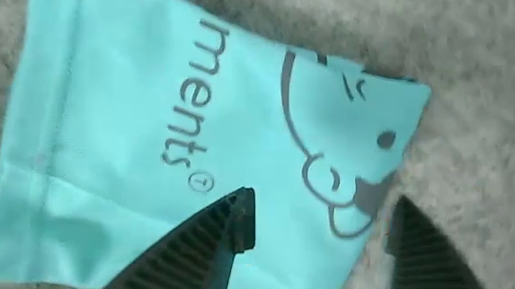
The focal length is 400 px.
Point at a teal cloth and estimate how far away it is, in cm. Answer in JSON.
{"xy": [167, 99], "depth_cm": 18.7}
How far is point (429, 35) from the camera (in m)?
0.184
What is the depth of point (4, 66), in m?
0.192
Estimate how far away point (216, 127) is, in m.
0.191
